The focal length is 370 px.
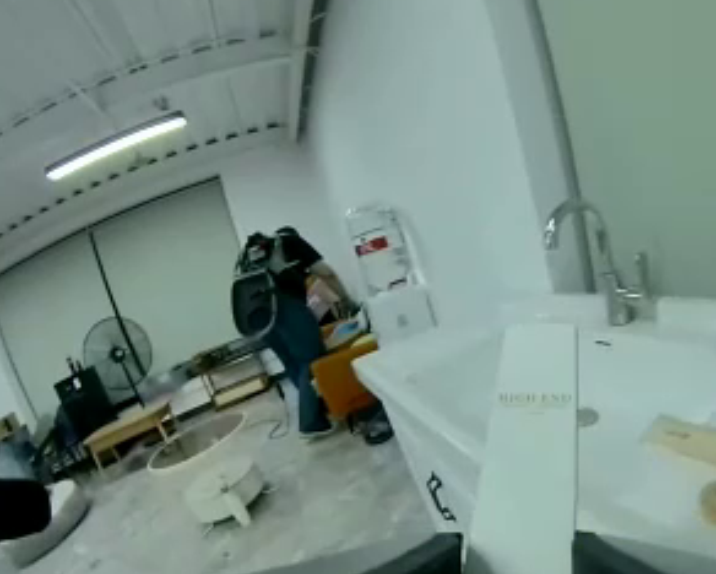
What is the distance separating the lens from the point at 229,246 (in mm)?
4548

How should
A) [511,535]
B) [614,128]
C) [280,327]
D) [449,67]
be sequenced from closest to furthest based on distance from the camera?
1. [511,535]
2. [614,128]
3. [449,67]
4. [280,327]

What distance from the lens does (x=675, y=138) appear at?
1.775 feet

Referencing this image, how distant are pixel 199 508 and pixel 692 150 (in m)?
2.426

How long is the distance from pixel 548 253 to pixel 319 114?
9.386ft

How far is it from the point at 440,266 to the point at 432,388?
34.86 inches

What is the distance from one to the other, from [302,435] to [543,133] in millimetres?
2460

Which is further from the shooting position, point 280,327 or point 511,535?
point 280,327

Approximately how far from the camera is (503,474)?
9.5 centimetres

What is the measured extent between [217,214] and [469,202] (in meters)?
3.942

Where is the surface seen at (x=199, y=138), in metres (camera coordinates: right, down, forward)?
(-1.754, -1.580, 4.210)

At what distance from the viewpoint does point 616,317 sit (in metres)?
0.576

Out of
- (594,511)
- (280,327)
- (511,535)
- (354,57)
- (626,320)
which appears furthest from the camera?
(280,327)

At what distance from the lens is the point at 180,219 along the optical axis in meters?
4.515

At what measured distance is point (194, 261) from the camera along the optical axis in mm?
4520

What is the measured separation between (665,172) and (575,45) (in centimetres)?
40.3

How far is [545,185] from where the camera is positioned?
33.02 inches

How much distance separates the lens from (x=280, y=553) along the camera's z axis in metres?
1.449

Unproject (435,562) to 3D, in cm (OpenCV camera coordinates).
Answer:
(1.4, 6.9, 7.8)

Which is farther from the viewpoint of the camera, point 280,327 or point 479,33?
point 280,327

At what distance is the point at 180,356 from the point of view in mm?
4507

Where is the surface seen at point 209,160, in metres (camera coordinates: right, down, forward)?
(-1.721, -1.420, 4.480)

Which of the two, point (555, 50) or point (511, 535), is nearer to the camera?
point (511, 535)
